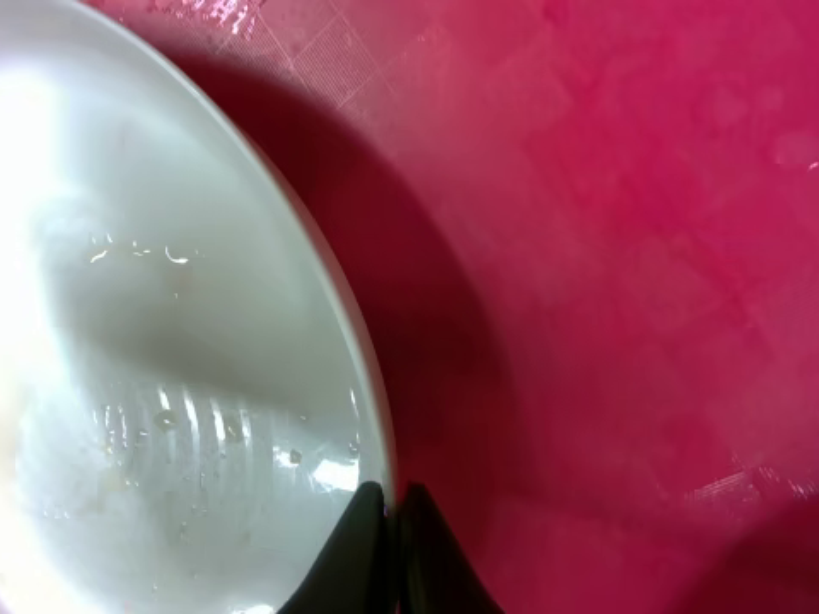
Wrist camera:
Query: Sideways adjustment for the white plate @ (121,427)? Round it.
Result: left by 0.06m
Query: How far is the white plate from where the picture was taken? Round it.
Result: 0.13m
